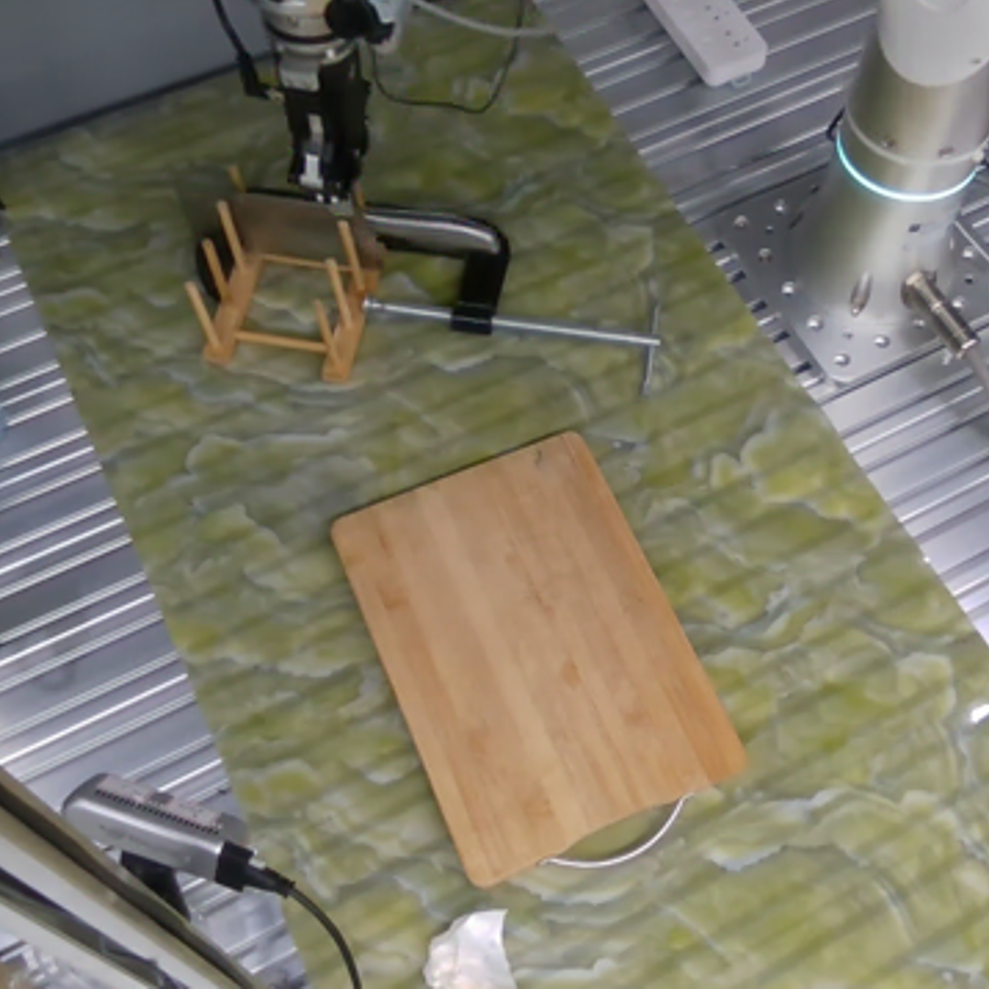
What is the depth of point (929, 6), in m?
0.911
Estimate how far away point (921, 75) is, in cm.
96.7
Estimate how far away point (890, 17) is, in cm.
94.4
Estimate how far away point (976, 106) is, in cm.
99.2
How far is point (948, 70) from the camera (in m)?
0.951
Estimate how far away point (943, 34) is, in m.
0.923
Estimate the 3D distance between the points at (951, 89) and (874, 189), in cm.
12.8
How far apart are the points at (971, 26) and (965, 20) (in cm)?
0.6
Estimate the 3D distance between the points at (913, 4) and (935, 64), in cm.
5.3
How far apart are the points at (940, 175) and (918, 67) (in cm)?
11.8
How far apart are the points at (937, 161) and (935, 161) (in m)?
0.002
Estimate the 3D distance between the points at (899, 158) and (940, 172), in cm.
3.9
